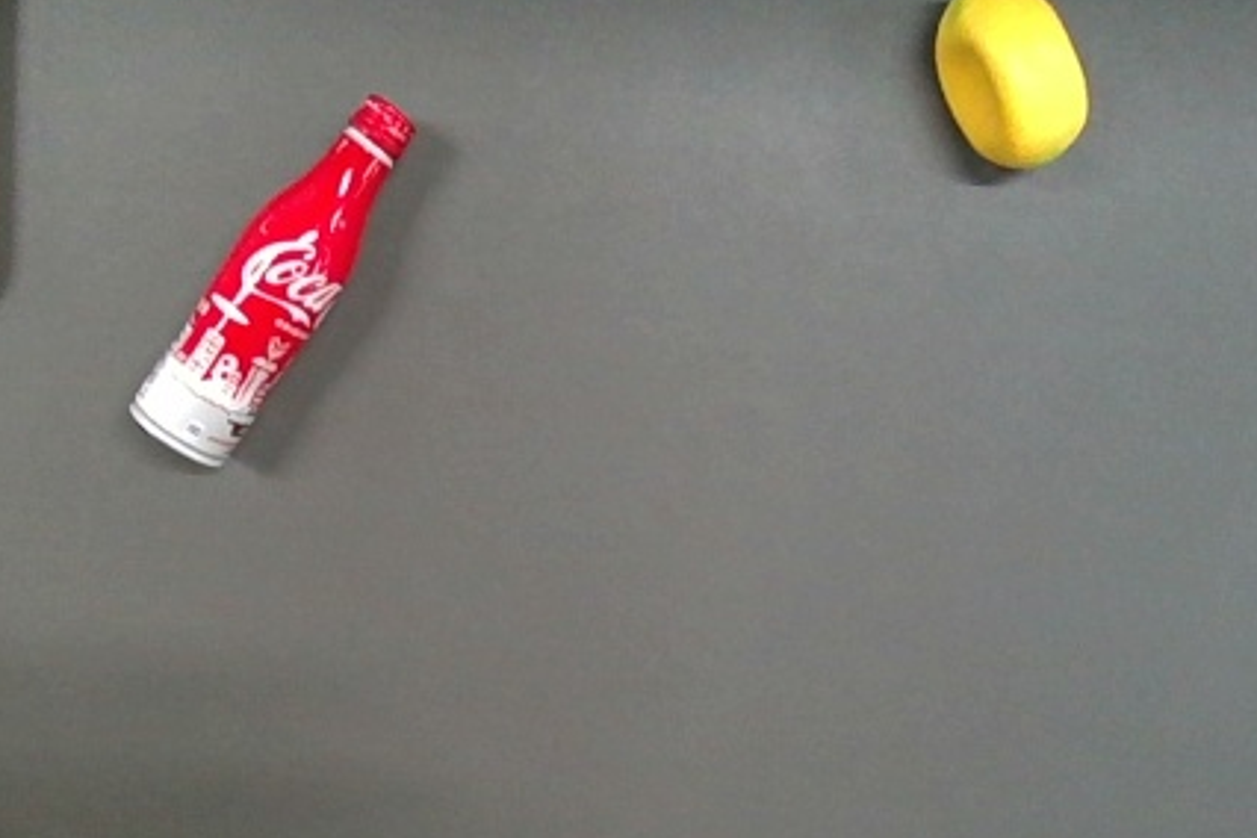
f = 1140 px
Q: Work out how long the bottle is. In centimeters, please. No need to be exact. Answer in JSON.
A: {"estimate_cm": 19}
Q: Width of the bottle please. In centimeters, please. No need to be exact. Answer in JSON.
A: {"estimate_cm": 5}
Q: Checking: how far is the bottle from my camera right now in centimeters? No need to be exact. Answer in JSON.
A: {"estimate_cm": 51}
